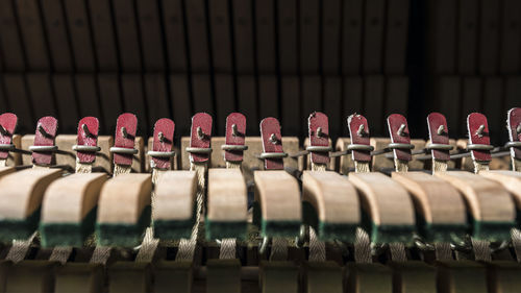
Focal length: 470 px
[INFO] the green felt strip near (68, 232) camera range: 11.7 cm
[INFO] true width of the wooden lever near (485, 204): 1.1 cm
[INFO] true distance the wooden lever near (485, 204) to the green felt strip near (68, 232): 10.7 cm
